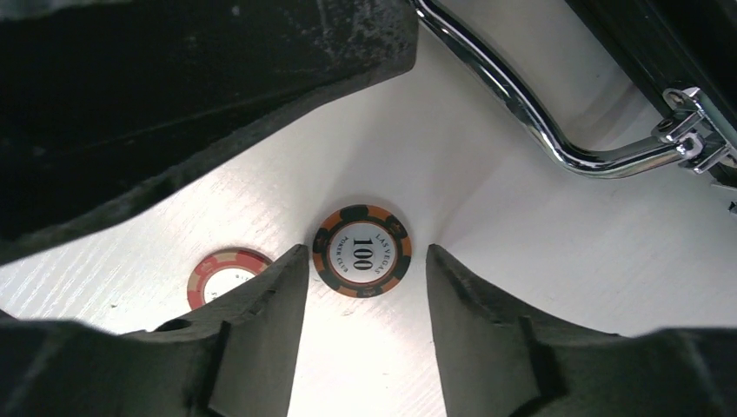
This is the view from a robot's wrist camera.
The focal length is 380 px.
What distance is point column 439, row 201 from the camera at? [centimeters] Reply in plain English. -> The distance from the camera to point column 439, row 201 is 14.8cm.
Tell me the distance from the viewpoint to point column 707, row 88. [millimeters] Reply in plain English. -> The range from the camera to point column 707, row 88 is 106mm.
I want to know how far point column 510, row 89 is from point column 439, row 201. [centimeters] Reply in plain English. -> The distance of point column 510, row 89 from point column 439, row 201 is about 4.8cm.
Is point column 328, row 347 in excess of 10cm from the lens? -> yep
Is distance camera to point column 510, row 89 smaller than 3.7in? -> nope
